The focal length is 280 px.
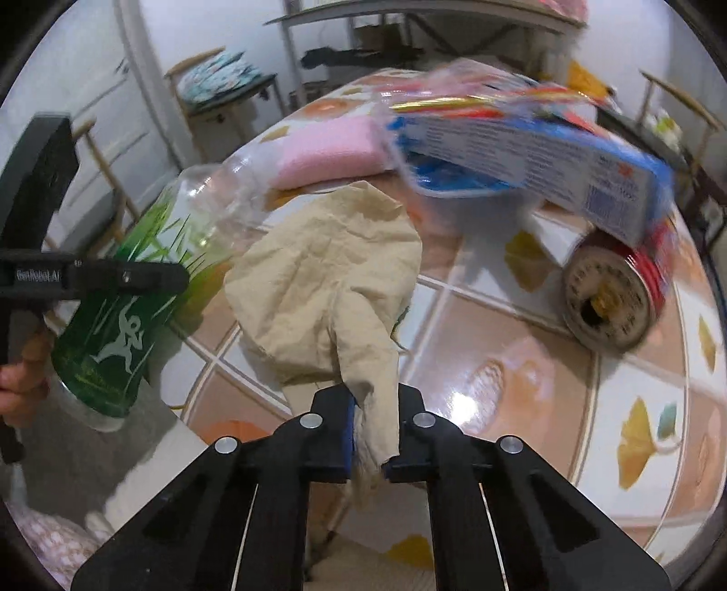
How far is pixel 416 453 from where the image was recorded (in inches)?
2.76

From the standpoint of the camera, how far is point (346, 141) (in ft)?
0.751

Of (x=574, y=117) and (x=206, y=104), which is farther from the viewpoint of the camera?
(x=206, y=104)

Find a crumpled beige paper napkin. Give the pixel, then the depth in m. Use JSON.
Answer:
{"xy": [327, 272], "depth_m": 0.148}

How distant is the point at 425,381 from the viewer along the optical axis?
14.3 centimetres

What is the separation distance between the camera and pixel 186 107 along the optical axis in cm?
98.6

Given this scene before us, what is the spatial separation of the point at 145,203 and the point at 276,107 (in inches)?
42.97

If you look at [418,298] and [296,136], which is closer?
[418,298]

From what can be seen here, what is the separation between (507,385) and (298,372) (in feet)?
0.367

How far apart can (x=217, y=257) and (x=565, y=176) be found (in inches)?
8.63

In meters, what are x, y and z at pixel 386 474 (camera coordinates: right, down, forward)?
(0.005, 0.050, 0.068)

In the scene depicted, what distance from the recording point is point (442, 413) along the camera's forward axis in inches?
5.19

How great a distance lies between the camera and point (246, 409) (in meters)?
0.143

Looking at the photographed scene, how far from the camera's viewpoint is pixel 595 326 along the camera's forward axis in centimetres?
12.1

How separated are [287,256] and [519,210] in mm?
192

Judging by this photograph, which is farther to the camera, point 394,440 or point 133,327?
point 133,327

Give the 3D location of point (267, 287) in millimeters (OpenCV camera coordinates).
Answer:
(-50, -6, 132)

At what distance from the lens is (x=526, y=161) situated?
0.382ft

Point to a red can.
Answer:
(613, 299)

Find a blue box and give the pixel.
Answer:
(527, 154)
